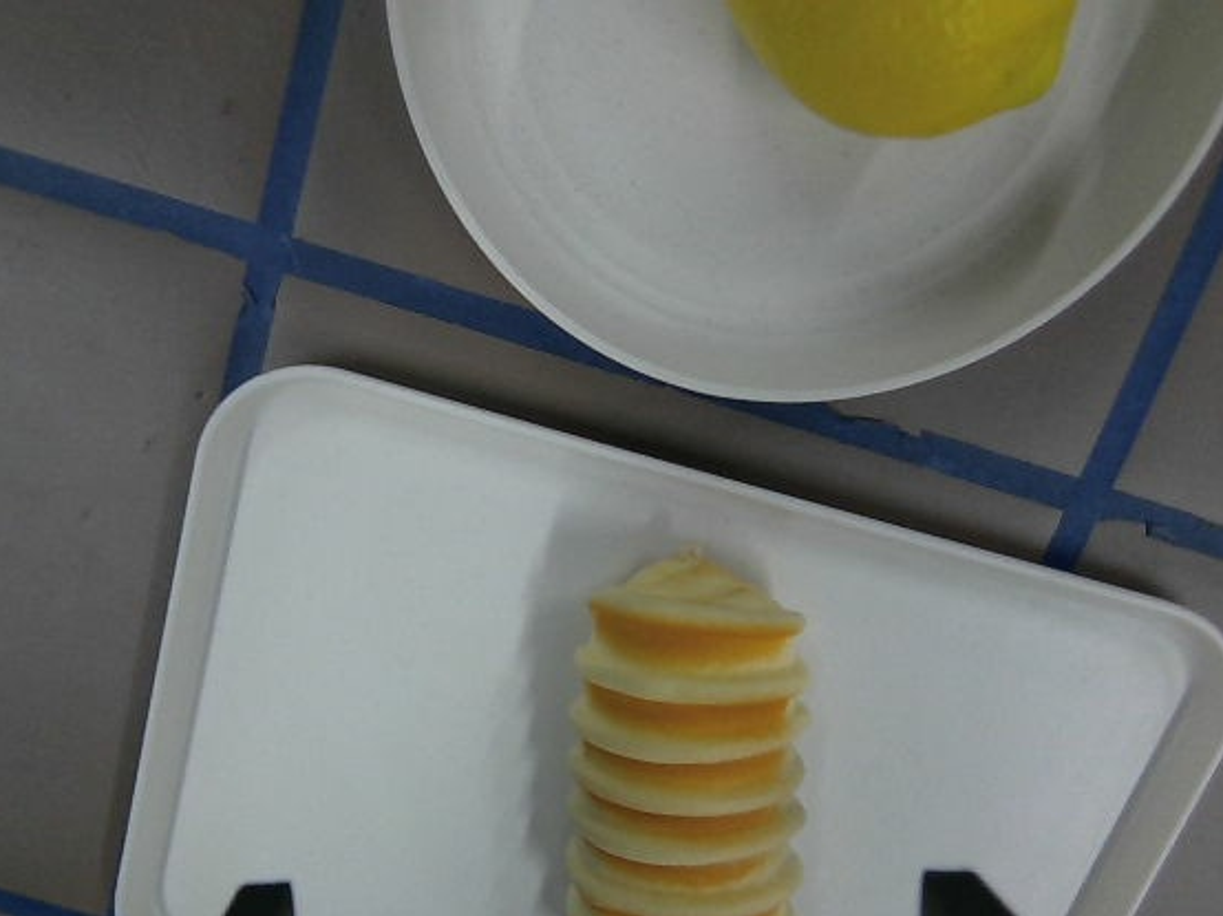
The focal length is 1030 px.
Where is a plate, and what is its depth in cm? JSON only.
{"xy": [738, 248], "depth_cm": 26.8}
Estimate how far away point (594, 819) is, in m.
0.29
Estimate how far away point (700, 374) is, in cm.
25.9
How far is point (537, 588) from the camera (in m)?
0.30
